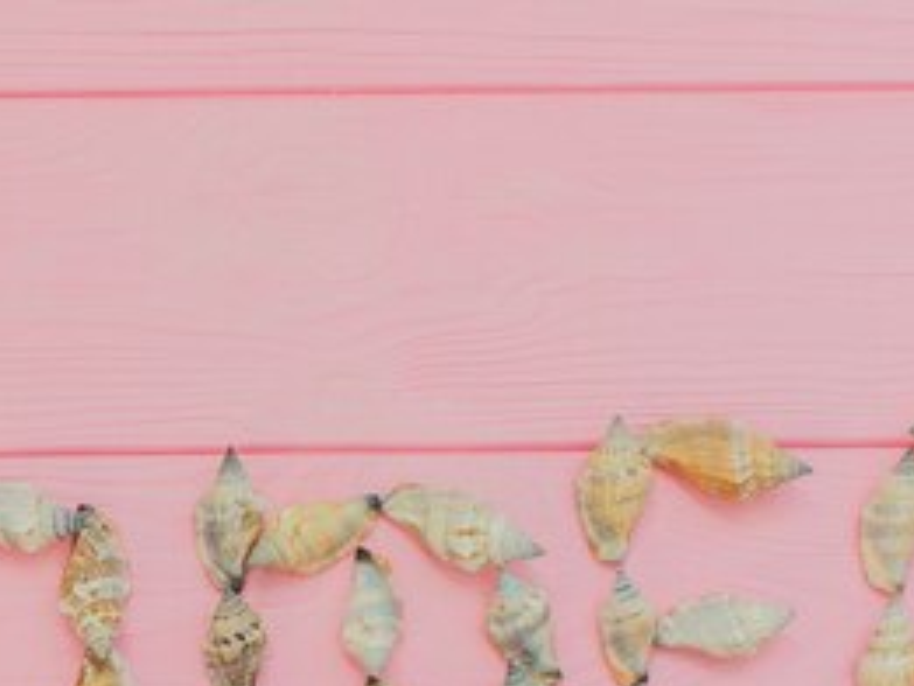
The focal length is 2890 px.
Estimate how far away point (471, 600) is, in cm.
79.6
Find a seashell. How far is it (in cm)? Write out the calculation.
Position in the image: (723, 456)
Edge pixels: (642, 439), (807, 474)
Size in the image = sqrt((807 - 642)**2 + (474 - 439)**2) = 169 px
True size ~ 4.6 cm
Distance = focal length * true size / size in the image = 2890 * 4.6 / 169 = 78.7 cm
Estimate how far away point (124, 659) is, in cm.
79.3
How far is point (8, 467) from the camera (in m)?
0.794
